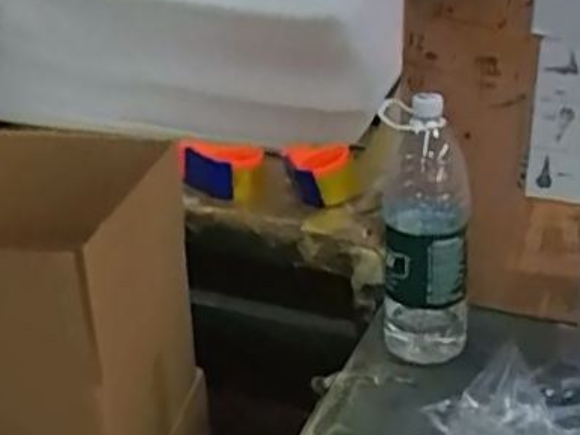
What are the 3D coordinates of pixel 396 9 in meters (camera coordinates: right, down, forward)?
(0.127, -0.248, 1.010)

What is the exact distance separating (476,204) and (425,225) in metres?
0.115

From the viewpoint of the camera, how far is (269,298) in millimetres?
1280

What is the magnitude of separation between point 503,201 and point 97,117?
2.560 ft

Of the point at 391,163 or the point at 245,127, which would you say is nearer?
the point at 391,163

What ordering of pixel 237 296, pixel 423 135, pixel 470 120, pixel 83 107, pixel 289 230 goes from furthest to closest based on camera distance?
pixel 83 107, pixel 237 296, pixel 289 230, pixel 470 120, pixel 423 135

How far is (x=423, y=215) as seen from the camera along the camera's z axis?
39.24 inches

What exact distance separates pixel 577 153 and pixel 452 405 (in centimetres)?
38.5

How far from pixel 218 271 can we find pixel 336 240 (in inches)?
8.78

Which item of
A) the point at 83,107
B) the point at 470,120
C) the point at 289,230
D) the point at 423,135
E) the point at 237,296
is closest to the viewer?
the point at 423,135

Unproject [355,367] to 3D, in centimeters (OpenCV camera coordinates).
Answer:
(7.8, 17.9, 102.0)

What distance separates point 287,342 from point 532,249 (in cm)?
41.8

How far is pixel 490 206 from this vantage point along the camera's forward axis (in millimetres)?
1074

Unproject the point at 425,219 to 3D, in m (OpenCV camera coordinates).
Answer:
(0.159, 0.003, 0.999)

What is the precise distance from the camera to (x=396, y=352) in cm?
106.1

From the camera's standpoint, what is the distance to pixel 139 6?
4.907 feet

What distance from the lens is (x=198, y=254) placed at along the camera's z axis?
1.295 meters

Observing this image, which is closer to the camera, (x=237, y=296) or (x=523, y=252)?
(x=523, y=252)

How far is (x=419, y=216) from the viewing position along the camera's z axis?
1.006m

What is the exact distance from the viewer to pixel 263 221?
122.1 cm

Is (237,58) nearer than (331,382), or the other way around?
(331,382)

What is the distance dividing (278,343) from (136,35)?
603 millimetres

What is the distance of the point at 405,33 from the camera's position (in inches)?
39.78
